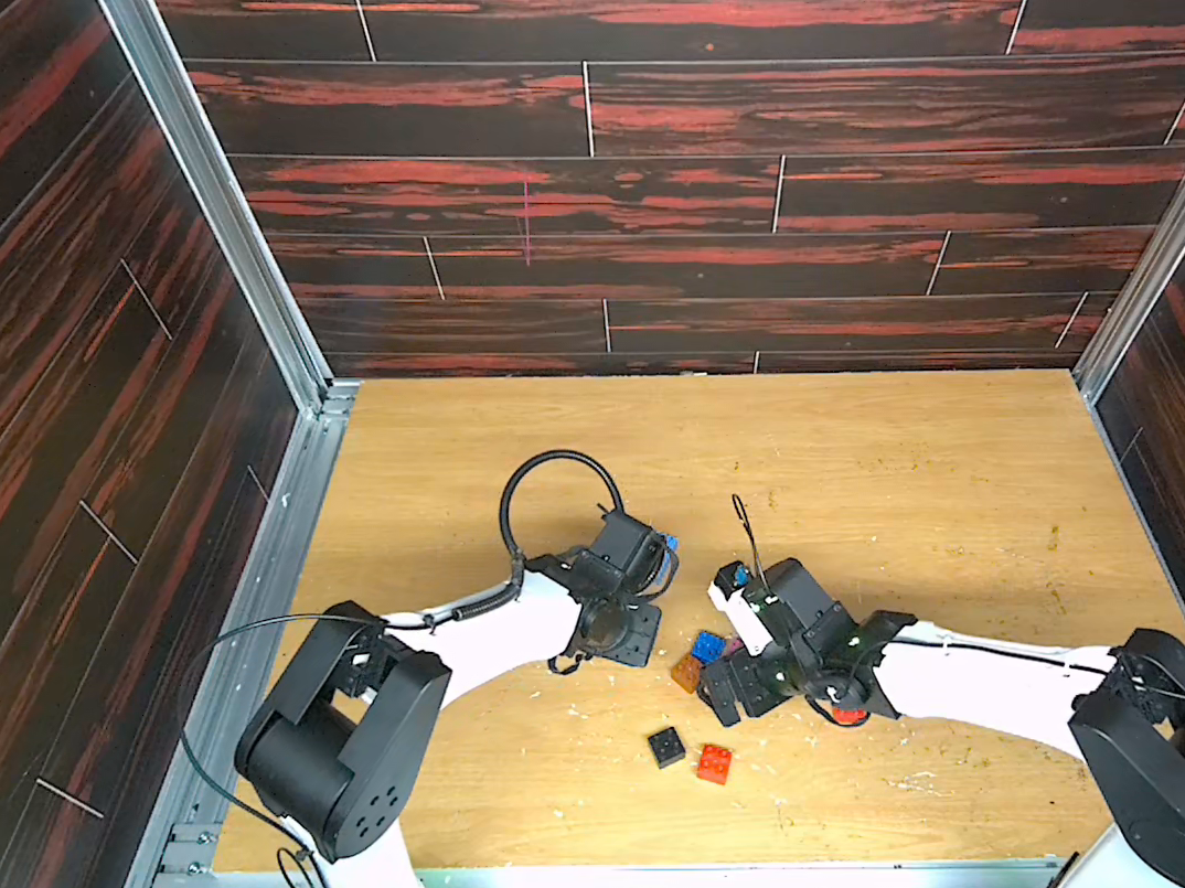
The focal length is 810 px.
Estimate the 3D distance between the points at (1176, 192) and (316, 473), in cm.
119.8
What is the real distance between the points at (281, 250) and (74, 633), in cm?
54.3
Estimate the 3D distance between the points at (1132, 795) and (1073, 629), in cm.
55.9
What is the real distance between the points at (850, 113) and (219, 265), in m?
0.792
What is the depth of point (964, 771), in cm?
87.4
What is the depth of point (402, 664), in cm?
48.3
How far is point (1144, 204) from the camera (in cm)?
101.3
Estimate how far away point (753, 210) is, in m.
1.005
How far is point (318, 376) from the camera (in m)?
1.230
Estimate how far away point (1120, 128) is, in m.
0.931
